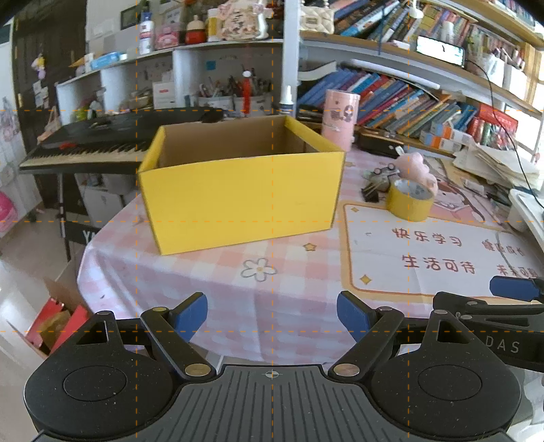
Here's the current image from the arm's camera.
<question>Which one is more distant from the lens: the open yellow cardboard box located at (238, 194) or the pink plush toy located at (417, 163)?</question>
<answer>the pink plush toy</answer>
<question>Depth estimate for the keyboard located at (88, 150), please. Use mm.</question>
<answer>628 mm</answer>
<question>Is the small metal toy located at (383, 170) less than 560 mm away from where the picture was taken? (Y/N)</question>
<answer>Y</answer>
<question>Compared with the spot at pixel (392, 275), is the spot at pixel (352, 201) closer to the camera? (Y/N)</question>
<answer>N</answer>
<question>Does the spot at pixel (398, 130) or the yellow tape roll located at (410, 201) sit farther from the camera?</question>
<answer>the spot at pixel (398, 130)</answer>
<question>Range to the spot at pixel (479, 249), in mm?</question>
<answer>332 mm</answer>
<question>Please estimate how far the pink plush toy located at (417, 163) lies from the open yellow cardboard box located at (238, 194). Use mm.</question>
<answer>364 mm</answer>
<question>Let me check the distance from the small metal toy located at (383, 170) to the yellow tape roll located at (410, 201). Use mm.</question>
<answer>98 mm</answer>
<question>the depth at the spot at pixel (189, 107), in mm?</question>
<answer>764 mm</answer>
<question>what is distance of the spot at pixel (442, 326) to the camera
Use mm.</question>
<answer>78 mm</answer>
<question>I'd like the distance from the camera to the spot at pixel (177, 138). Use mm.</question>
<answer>405 mm</answer>
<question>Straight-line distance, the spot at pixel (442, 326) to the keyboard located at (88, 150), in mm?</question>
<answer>915 mm</answer>
